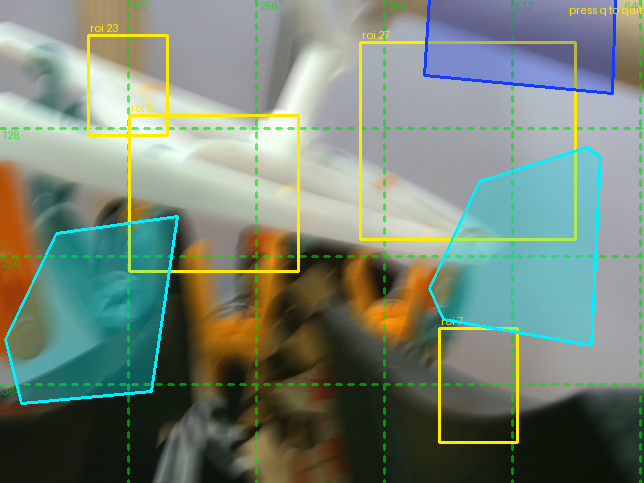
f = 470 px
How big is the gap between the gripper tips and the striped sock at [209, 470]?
0.057 meters
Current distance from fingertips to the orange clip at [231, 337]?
0.010 meters
